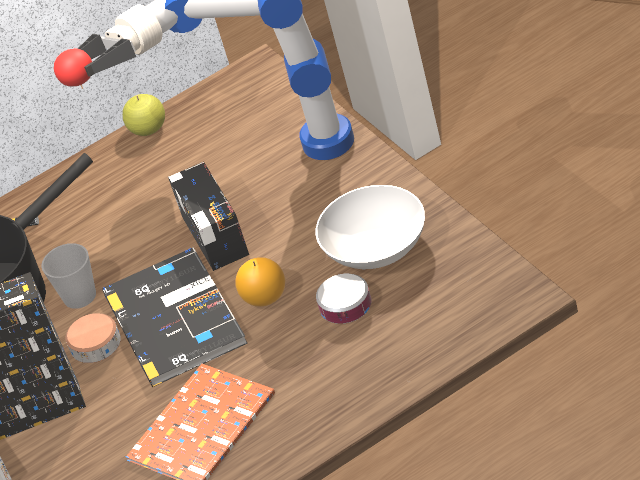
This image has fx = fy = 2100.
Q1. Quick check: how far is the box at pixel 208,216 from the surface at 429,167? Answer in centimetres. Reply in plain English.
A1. Estimated: 152 centimetres.

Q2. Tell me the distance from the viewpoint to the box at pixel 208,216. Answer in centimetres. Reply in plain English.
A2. It's roughly 344 centimetres from the lens.

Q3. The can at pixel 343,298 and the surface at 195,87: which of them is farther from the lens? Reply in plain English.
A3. The surface at 195,87 is further away.

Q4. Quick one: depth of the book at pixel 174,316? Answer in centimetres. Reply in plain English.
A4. I'd say 340 centimetres.

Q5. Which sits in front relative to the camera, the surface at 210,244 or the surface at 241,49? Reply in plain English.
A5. The surface at 210,244 is closer.

